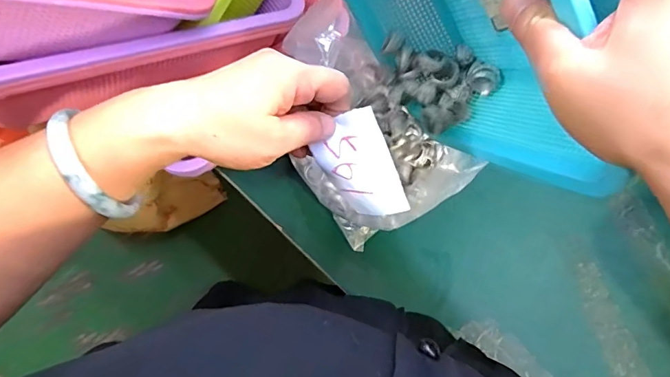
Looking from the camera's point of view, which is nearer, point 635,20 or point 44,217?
point 635,20

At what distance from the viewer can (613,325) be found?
1.677 feet

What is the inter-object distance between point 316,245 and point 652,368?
41.5cm

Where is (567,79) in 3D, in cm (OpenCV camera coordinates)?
(8.7, -4.1, 15.6)

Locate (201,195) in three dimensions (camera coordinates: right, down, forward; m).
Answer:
(-0.364, 0.017, 1.226)

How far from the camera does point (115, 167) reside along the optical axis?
234 mm

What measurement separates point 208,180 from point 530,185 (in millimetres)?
887

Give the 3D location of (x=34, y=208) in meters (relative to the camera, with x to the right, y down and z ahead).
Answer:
(-0.152, 0.009, 0.233)

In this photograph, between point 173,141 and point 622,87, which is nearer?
point 622,87

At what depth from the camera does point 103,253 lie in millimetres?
1233

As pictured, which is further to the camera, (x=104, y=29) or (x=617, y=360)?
(x=617, y=360)

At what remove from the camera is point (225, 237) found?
51.56 inches

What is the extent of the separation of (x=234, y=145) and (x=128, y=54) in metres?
0.158

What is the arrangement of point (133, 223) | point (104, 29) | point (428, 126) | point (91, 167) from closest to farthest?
point (91, 167)
point (104, 29)
point (428, 126)
point (133, 223)

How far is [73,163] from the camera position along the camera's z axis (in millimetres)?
229

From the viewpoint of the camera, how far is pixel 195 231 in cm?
129.9

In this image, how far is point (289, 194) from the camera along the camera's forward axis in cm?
56.6

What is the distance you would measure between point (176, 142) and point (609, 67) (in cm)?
20.2

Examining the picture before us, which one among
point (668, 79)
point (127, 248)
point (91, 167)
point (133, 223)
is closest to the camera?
point (668, 79)

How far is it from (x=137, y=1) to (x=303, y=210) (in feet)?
1.033

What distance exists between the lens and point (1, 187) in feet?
0.744

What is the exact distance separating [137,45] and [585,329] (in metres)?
0.556

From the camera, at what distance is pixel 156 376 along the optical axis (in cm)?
16.7
